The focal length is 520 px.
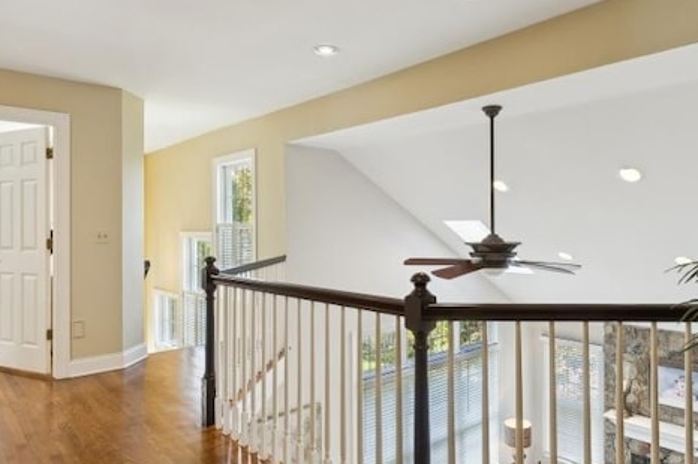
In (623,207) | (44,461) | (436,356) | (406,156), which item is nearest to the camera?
(44,461)

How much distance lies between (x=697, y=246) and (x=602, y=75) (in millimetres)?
2471

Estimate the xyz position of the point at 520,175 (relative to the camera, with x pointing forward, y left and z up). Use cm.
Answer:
(482, -162, 53)

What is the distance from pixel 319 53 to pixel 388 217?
119 inches

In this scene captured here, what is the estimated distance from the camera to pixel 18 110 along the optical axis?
178 inches

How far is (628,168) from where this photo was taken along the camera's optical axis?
3964 millimetres

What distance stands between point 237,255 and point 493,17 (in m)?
4.49

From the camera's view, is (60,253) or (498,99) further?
(60,253)

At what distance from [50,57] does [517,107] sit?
11.3 feet

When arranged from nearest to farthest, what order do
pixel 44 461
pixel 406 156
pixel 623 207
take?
pixel 44 461
pixel 623 207
pixel 406 156

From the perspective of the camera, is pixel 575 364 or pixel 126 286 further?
pixel 575 364

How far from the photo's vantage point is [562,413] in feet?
27.0

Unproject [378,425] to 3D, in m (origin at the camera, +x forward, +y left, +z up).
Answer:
(2.16, -0.12, -0.80)

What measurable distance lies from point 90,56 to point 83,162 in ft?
3.68

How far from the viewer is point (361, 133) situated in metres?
4.96

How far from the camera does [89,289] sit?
482 cm

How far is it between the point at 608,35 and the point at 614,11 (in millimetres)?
125

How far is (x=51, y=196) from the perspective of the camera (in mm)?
4728

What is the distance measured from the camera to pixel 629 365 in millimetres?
7033

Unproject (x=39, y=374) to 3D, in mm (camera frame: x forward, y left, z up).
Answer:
(4769, 2641, -1234)

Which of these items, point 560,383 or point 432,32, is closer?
point 432,32

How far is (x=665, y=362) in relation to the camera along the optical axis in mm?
6592

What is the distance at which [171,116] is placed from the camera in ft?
19.8
